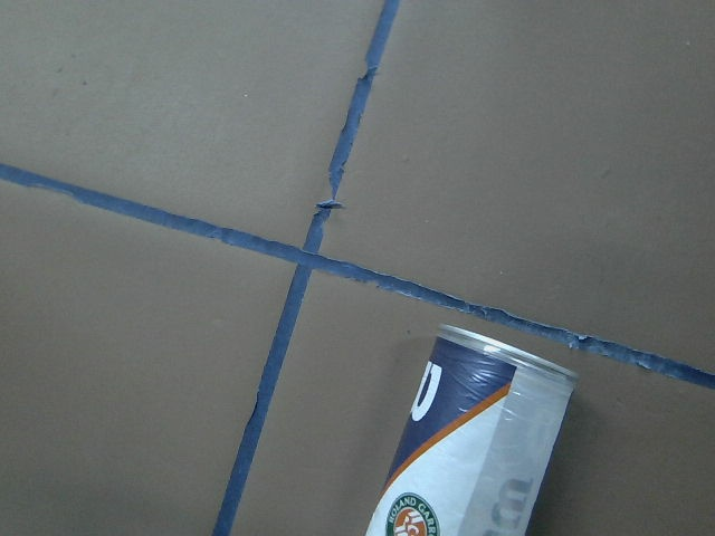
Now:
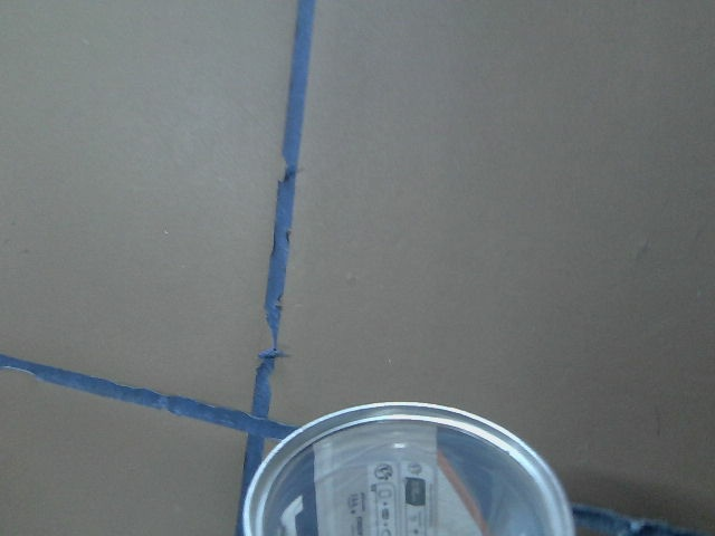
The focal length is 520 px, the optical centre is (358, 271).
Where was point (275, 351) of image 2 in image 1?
[333, 203]
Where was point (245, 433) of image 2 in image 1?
[294, 264]
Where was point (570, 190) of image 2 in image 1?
[570, 127]
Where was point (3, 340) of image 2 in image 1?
[40, 159]
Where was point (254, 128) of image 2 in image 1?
[342, 33]
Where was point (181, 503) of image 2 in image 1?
[221, 317]
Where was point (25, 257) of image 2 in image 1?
[82, 89]
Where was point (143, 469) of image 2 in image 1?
[185, 287]
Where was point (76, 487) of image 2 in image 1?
[105, 300]
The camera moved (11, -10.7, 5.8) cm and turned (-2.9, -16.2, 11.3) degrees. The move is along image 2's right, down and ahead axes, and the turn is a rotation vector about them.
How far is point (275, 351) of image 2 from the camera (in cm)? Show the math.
Same point in image 1: (333, 203)
Lens distortion: small
Corrected for the turn = (333, 203) rotated by (2.9, 16.2, -11.3) degrees = (466, 166)
Shift in x = 466 − 275 = 191 px
Pixels from centre = 466 − 358 = 108 px
Depth = (focal length × move right − pixels from centre × move ahead) / shift = (520 × 11 − 108 × 5.8) / 191 = (5720 − 626.4) / 191 = 5093.6 / 191 = 26.7 cm
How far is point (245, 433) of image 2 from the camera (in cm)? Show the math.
Same point in image 1: (294, 264)
Lens distortion: small
Corrected for the turn = (294, 264) rotated by (2.9, 16.2, -11.3) degrees = (438, 236)
Shift in y = 236 − 433 = -197 px
Pixels from centre = 236 − 271 = -35 px
Depth = (focal length × move down − pixels from centre × move ahead) / shift = (520 × (-10.7) − (-35) × 5.8) / (-197) = (-5564 − (-203)) / (-197) = -5361 / (-197) = 27.2 cm
